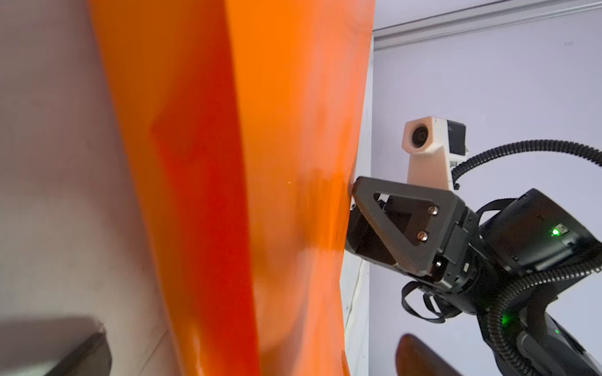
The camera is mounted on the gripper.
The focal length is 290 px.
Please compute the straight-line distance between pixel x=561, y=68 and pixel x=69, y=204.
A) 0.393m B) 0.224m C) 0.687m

C

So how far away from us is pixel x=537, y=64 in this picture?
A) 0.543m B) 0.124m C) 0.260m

A

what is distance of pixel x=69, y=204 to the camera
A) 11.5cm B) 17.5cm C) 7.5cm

C

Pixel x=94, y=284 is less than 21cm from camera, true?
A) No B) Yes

B

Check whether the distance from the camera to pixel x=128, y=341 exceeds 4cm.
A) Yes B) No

A

